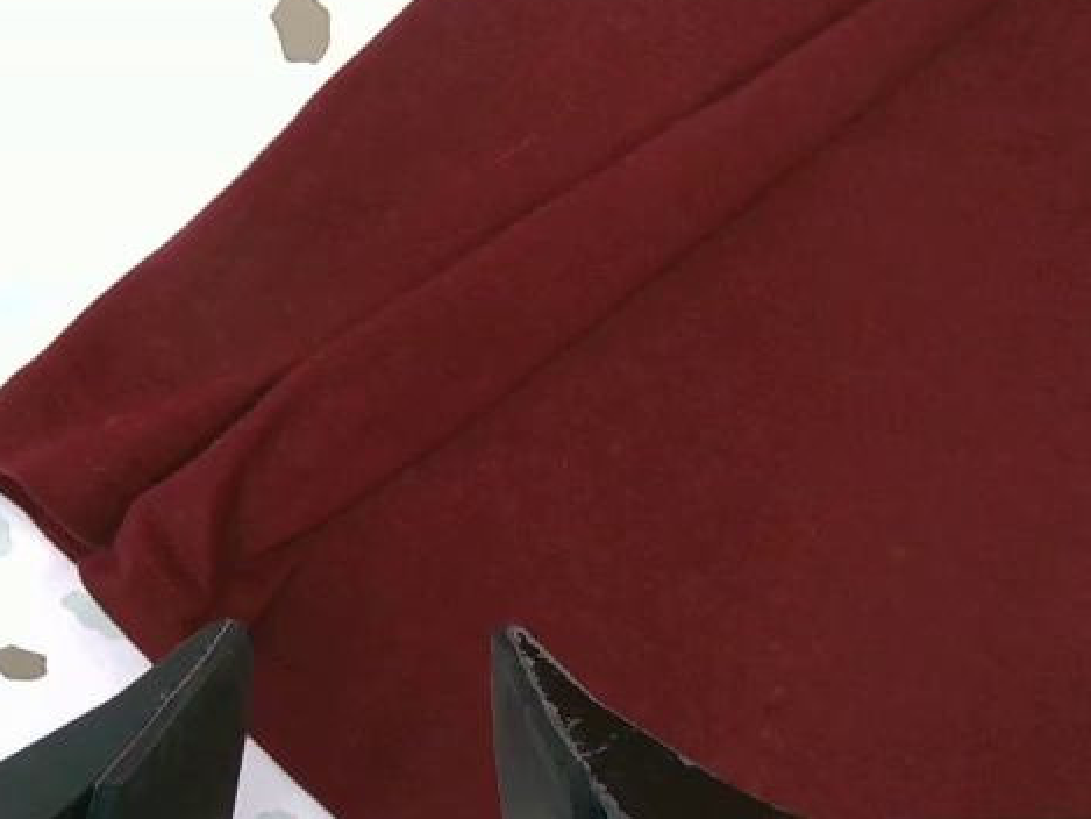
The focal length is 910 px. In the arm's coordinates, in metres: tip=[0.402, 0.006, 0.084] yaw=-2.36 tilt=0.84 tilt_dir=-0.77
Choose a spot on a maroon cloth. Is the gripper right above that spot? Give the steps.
Maroon cloth: at (673, 317)
Where the gripper would land: (385, 595)
Offset right in the image ≈ 0.070 m
Offset up in the image ≈ 0.067 m
Image right, in the arm's axes = (cos(yaw), sin(yaw)) = (cos(-2.36), sin(-2.36)) = (-0.710, -0.704)
Image up, in the arm's axes = (-sin(yaw), cos(yaw)) = (0.704, -0.710)
Move = offset right × image right + offset up × image up = 0.070 × (-0.710, -0.704) + 0.067 × (0.704, -0.710) = (-0.003, -0.097) m
Target = tip + move = (0.402, 0.006) + (-0.003, -0.097) = (0.399, -0.091) m
Length of the move = √((-0.003)² + (-0.097)²) = 0.097 m
Lined up (within 0.02 m)? 0.097 ≥ 0.02, so no
